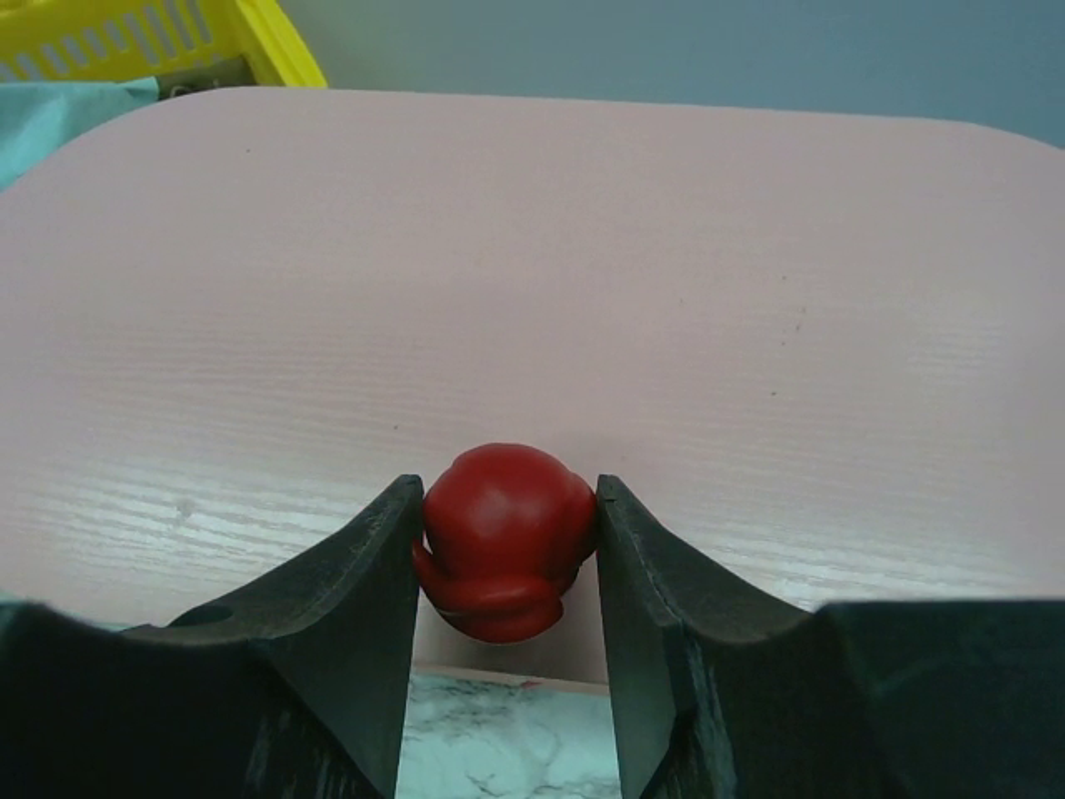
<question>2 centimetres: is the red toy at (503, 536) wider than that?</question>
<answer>Yes.</answer>
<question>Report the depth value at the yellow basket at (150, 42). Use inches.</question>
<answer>About 19.9 inches.</answer>
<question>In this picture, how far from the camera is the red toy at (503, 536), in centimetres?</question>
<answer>About 11.8 centimetres.</answer>
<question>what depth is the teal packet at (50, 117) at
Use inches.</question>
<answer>About 16.9 inches.</answer>
